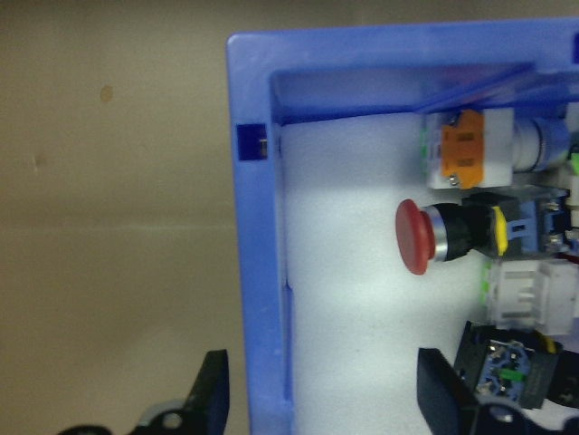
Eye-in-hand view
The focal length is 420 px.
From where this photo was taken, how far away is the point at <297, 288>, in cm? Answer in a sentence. The point at <297, 288> sits 23.8 centimetres from the camera.
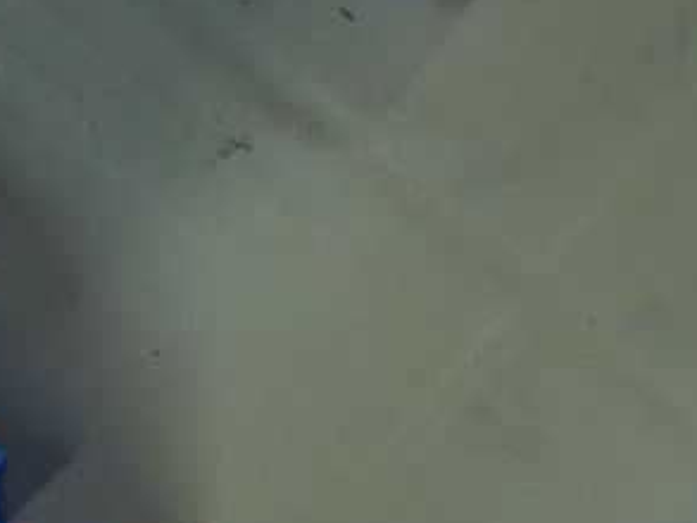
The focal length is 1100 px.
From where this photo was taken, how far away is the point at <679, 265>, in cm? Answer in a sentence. The point at <679, 265> sits 38.8 centimetres from the camera.
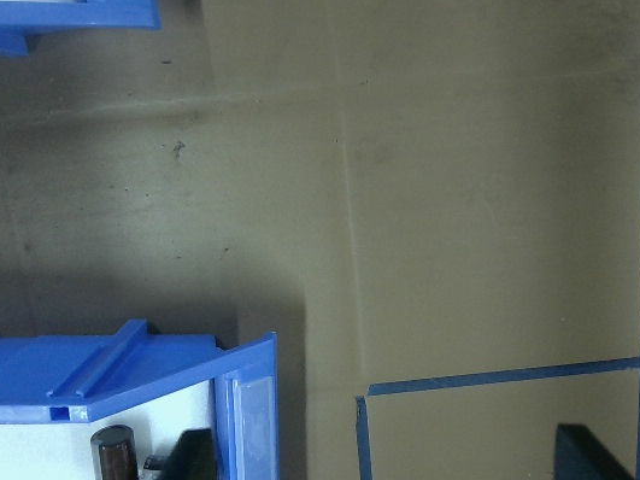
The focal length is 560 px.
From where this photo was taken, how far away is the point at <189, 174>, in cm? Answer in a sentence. The point at <189, 174> sits 41.9 centimetres from the camera.
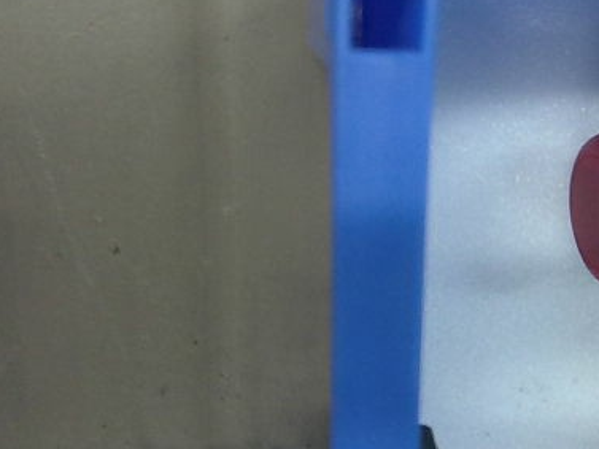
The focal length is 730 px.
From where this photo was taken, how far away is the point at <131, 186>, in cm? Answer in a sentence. The point at <131, 186> sits 23.7 centimetres from the camera.
